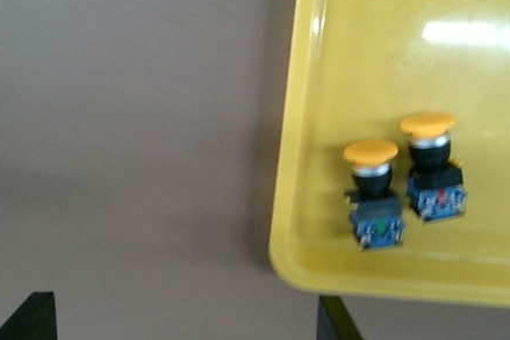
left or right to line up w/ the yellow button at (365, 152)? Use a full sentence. To grasp the yellow button at (365, 152), the jaws have to slide right.
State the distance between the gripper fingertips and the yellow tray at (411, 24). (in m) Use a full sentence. Measured from the fingertips, the yellow tray at (411, 24) is 0.277 m away.
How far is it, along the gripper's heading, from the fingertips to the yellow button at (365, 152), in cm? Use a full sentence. Looking down the gripper's axis, the fingertips are behind the yellow button at (365, 152) by 17.1 cm.
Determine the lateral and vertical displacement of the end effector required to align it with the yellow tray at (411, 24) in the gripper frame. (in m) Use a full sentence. To center the yellow tray at (411, 24) on the tool axis, the gripper moves 0.158 m right and 0.127 m up.
